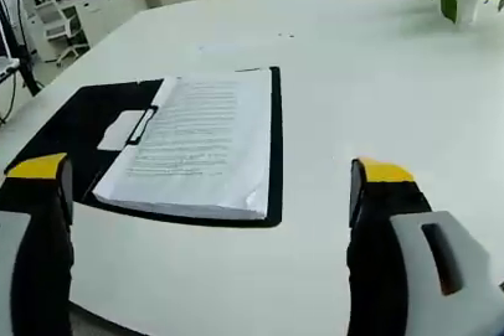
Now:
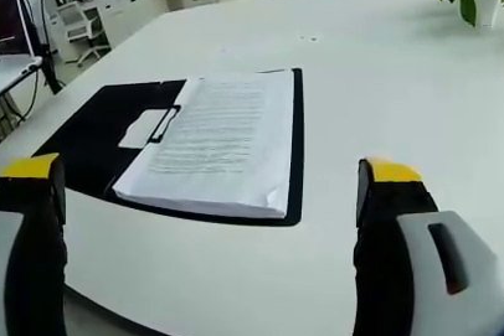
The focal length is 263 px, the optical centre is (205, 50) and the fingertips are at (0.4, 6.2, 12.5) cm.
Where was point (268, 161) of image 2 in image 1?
[247, 162]
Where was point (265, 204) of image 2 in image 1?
[245, 206]
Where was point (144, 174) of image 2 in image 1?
[123, 177]
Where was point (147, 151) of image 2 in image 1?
[125, 154]
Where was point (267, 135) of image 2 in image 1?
[246, 136]
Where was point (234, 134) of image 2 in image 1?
[212, 135]
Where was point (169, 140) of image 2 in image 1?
[147, 142]
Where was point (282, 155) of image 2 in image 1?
[261, 156]
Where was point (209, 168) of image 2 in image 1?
[187, 169]
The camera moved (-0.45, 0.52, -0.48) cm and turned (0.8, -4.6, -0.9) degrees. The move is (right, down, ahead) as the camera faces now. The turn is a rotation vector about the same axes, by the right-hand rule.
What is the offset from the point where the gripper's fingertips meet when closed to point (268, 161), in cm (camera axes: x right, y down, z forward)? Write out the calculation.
Match in image 1: (247, 162)
Lens distortion: too large to triangulate
Depth by eye ≈ 28.1 cm
Right of the camera ≈ 7.4 cm
Down from the camera ≈ 13.1 cm
Offset = (right, down, depth) - fingertips = (7.4, 13.1, 28.1) - (0.4, 6.2, 12.5) = (7.0, 6.9, 15.6) cm
Between the fingers? no
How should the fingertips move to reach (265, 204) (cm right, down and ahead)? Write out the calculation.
Match in image 1: (245, 206)
Lens distortion: significant, but it mostly cancels in the depth
Without the rotation = (245, 206) rotated by (-0.8, 4.6, 0.9) degrees = (265, 214)
Parallax in y = 214 - 204 = 10 px
Pixels from centre = 214 - 50 = 164 px
Depth = (focal length · move down - pixels from centre · move ahead) / parallax = (263 · 0.52 - 164 · (-0.48)) / 10 = (136.76 - (-78.72)) / 10 = 215.48 / 10 = 21.5 cm
Right of the camera ≈ 5.8 cm
Down from the camera ≈ 14.8 cm
Offset = (right, down, depth) - fingertips = (5.8, 14.8, 21.5) - (0.4, 6.2, 12.5) = (5.4, 8.6, 9.0) cm
Between the fingers? no
